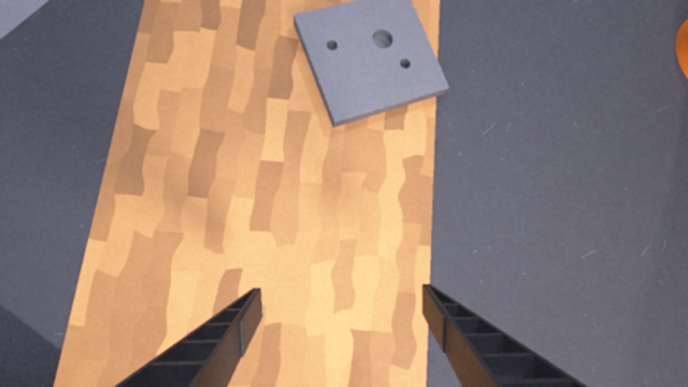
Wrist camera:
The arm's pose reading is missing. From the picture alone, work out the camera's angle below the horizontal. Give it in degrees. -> 77
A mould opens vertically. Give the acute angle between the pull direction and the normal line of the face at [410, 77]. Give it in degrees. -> 0
